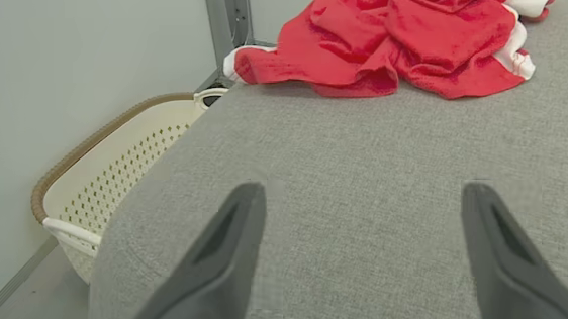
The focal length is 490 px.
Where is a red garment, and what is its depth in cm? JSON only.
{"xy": [426, 29], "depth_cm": 37.8}
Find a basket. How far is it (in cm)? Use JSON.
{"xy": [80, 191], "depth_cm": 62.4}
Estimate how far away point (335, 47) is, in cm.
39.4
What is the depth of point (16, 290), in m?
0.575
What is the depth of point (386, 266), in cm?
25.5
